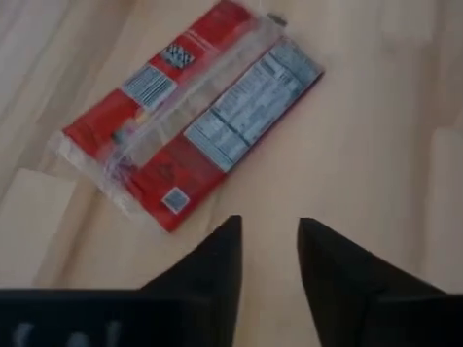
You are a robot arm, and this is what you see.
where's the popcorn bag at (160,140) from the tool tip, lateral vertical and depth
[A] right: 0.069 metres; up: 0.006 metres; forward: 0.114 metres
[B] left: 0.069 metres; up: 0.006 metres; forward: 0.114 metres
[B]
